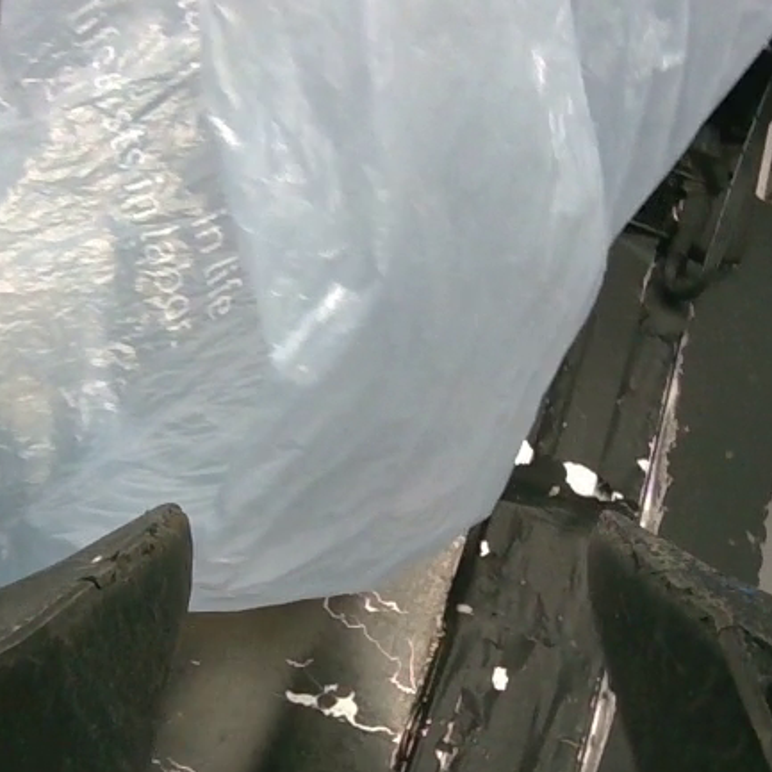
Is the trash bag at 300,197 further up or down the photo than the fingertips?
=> up
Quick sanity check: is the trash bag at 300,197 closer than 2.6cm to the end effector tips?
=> nope
